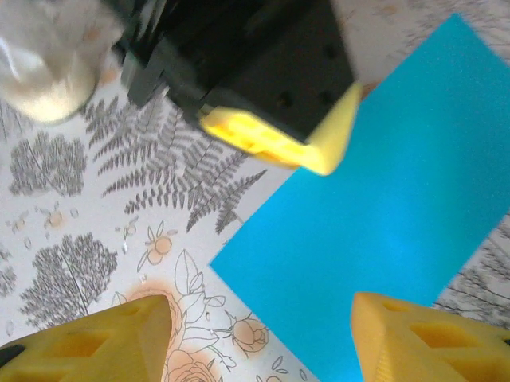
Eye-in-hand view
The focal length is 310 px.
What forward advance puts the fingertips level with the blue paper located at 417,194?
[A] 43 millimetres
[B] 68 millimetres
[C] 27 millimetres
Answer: B
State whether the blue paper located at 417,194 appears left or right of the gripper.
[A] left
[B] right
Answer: B
